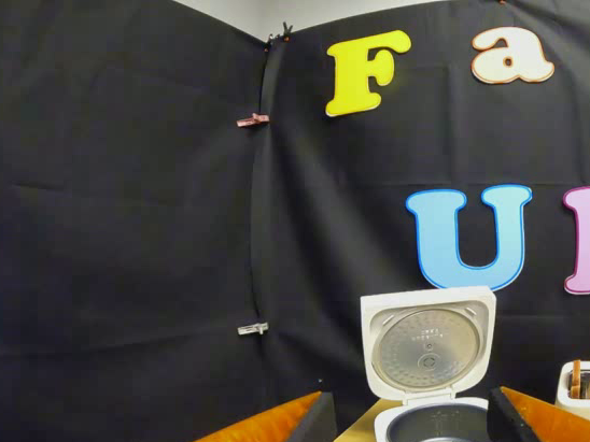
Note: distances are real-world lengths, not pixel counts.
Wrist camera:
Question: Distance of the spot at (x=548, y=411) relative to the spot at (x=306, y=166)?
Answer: 1.038m

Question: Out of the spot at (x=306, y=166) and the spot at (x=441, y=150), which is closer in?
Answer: the spot at (x=441, y=150)

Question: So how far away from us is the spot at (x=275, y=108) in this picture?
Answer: 1.223m

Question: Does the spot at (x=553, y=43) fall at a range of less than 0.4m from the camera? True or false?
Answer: false

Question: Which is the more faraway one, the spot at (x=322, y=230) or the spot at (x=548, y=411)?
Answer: the spot at (x=322, y=230)

